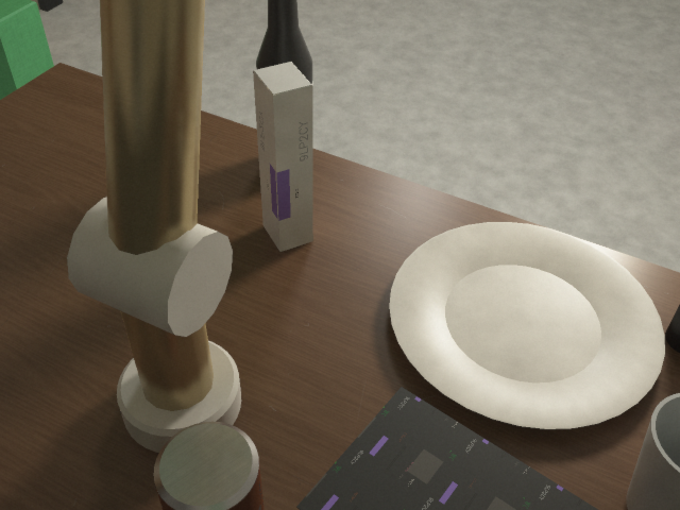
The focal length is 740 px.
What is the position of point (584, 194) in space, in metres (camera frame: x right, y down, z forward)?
(0.744, -0.182, 2.264)

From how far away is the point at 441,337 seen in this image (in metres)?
0.69

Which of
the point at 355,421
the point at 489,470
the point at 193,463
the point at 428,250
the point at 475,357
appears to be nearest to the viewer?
the point at 193,463

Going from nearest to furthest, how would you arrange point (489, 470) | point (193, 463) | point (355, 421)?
point (193, 463) → point (489, 470) → point (355, 421)

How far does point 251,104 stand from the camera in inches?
101.33

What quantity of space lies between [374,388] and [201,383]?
157 millimetres

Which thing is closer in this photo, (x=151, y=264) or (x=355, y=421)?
(x=151, y=264)

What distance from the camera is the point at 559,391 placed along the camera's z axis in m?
0.65

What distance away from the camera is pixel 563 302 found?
28.88 inches

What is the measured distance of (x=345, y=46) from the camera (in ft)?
9.44

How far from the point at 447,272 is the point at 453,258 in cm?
1.9

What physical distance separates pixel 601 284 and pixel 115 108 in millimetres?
512

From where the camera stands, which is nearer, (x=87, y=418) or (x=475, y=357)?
(x=87, y=418)

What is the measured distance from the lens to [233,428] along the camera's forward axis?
48.7 cm

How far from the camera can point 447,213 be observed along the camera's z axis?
831mm

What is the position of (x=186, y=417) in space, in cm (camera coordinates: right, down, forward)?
(-12.2, 12.9, 59.4)

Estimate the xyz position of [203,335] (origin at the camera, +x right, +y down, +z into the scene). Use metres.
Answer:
(-0.104, 0.061, 0.569)

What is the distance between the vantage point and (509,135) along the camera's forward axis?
247.8 centimetres

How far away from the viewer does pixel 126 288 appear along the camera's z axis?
48.8 cm

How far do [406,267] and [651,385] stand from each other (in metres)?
0.25

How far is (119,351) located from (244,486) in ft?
0.89

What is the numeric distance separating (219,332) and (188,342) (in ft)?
0.50

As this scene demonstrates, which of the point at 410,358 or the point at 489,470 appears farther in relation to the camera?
the point at 410,358
